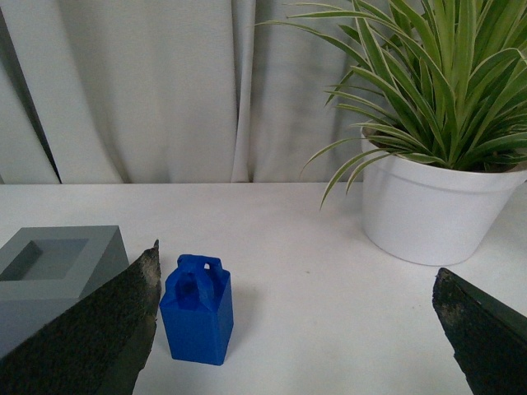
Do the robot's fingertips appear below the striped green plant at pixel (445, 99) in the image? yes
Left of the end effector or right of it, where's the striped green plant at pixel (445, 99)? right
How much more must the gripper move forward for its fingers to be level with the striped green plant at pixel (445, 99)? roughly 24.5 centimeters
